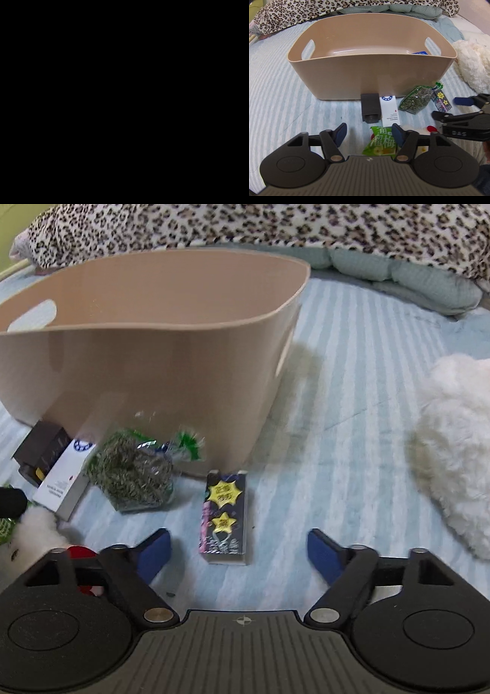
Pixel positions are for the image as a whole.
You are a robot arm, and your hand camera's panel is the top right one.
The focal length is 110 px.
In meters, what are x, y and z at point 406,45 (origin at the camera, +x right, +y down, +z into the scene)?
(0.112, -0.164, 0.310)

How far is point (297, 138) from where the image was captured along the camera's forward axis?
0.08m

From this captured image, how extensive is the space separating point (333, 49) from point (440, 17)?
0.78 metres

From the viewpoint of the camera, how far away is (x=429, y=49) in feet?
1.10

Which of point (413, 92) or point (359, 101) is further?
point (359, 101)

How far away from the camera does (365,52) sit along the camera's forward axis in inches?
12.18

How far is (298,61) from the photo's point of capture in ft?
0.41

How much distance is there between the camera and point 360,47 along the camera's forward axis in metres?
0.31

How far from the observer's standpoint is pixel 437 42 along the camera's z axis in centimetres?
20.1

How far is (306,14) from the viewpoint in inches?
16.91

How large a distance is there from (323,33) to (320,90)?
0.18 metres

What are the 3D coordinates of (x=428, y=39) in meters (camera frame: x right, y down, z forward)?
(0.238, -0.240, 0.372)

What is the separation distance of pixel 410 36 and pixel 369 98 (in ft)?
0.78

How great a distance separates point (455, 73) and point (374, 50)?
0.27 metres

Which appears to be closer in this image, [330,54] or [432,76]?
[432,76]

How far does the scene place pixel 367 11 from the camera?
52.5 cm

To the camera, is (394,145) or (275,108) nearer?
(394,145)
